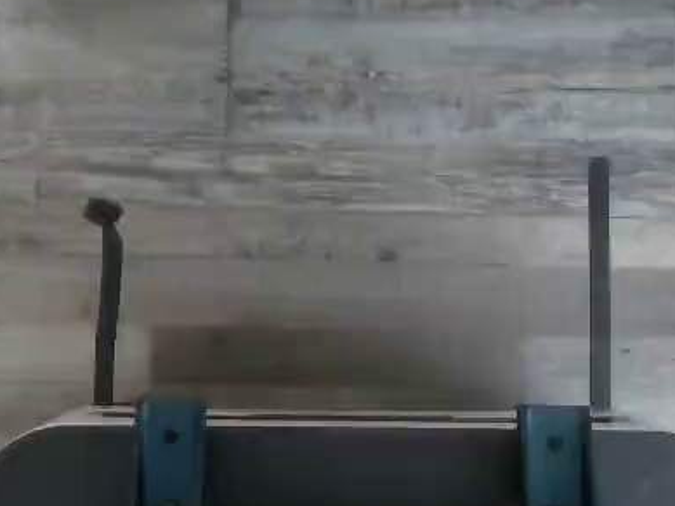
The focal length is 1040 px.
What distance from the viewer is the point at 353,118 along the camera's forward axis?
989 mm

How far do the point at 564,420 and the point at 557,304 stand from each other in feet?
1.191

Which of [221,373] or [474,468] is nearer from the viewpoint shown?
[474,468]

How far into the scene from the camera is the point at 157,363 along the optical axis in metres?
0.980

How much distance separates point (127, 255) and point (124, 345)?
86 mm

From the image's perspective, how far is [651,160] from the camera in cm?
99.7

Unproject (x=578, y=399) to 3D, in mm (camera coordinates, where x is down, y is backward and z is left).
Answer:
(137, -990, -225)

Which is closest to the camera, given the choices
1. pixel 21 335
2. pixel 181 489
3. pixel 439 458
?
pixel 181 489

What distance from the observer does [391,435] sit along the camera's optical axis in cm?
66.4

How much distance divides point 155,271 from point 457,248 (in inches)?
11.25

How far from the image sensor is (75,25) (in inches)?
38.82

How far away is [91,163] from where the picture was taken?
983mm

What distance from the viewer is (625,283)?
993mm

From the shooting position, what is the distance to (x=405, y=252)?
0.987 metres

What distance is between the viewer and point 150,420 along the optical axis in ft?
2.060

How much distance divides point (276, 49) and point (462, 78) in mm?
177

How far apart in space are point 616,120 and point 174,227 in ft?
1.399

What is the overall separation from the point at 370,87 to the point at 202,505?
0.491 m

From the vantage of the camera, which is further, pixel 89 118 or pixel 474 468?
pixel 89 118

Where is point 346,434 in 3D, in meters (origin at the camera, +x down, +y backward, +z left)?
(0.115, -0.664, -0.006)

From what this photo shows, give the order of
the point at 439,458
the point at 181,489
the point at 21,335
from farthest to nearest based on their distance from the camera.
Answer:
the point at 21,335 > the point at 439,458 > the point at 181,489

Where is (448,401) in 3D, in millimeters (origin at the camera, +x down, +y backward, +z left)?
(139, -986, -104)

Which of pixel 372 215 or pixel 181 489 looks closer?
pixel 181 489
